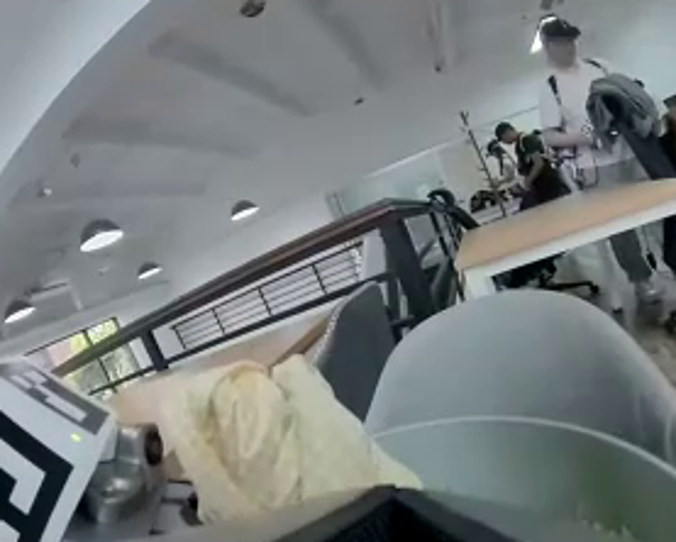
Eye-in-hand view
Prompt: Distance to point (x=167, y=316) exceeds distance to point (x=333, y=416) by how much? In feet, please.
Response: 4.5

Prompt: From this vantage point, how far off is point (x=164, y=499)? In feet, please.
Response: 0.6

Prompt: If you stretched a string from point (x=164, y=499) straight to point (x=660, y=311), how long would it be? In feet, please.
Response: 7.2

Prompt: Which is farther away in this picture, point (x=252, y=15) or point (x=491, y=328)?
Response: point (x=252, y=15)

